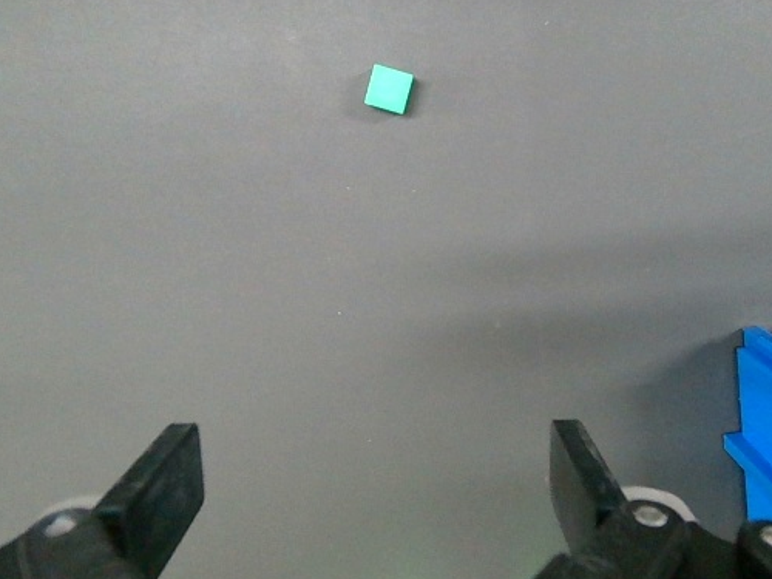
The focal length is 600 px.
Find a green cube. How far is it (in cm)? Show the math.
Pixel: (389, 90)
Edge pixels: (368, 83), (410, 96)
Size in pixels = √((410 − 368)² + (96 − 83)²) = 44 px
Real size ≈ 3.9 cm
Distance from the camera = focal length × real size ÷ size in pixels = 600 × 3.9 ÷ 44 = 53.2 cm
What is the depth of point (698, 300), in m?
0.595
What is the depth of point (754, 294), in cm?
59.3
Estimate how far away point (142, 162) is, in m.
0.575
